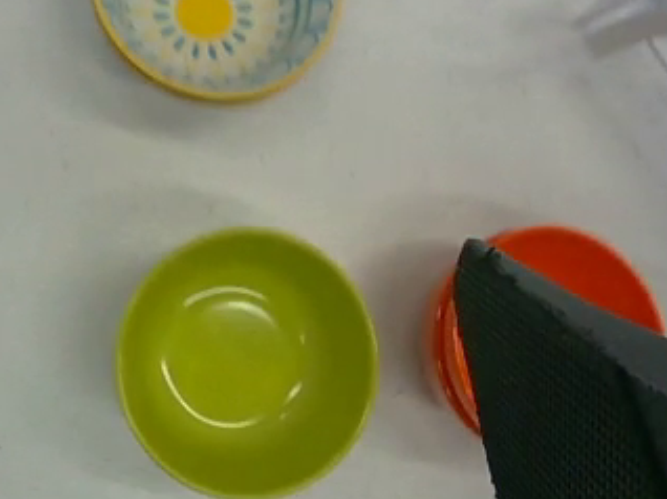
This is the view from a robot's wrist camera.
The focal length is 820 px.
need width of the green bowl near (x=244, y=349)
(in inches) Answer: Something like 4.5 in.
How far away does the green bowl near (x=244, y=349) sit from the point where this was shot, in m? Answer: Around 0.400 m.
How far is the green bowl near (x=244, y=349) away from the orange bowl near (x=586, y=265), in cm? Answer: Somewhere around 18.0 cm.
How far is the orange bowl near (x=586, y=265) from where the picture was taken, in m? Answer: It's about 0.416 m away.
